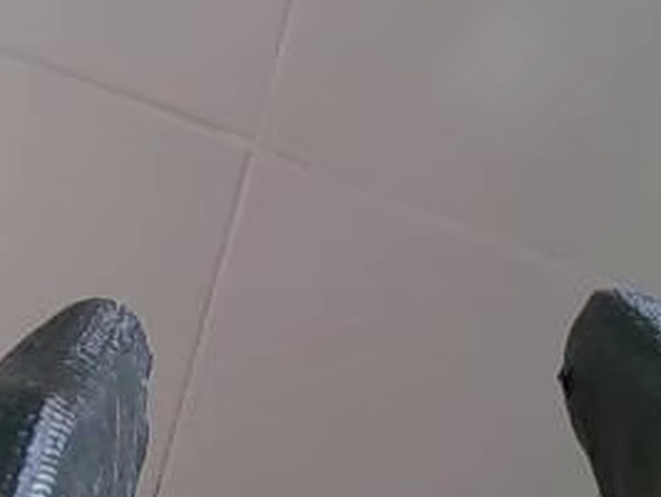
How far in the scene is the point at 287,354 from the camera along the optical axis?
0.441 m

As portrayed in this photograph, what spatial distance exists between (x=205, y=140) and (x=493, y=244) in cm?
12.0

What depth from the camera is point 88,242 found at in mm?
439

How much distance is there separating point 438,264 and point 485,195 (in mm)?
36

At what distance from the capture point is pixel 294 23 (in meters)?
0.365

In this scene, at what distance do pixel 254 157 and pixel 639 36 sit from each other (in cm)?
14.9

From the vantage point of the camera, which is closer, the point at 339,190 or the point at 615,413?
the point at 615,413

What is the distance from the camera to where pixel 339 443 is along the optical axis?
1.510ft

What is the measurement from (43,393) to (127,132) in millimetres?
345

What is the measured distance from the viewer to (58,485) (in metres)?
0.066

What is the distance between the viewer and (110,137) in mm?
410

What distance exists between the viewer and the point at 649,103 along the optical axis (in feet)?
1.144

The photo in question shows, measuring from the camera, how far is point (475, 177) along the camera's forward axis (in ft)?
1.240

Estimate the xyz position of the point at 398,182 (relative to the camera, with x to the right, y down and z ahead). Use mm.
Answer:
(25, -25, 387)

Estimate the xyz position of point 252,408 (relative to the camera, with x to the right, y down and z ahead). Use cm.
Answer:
(-3.7, 7.4, 46.4)

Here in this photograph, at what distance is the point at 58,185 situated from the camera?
16.86 inches

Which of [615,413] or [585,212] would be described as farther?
[585,212]

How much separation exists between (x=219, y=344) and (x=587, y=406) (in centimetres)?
35.9

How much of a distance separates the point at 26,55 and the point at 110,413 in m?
0.348

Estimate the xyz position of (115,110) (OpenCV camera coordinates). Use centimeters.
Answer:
(-8.7, -5.6, 40.2)
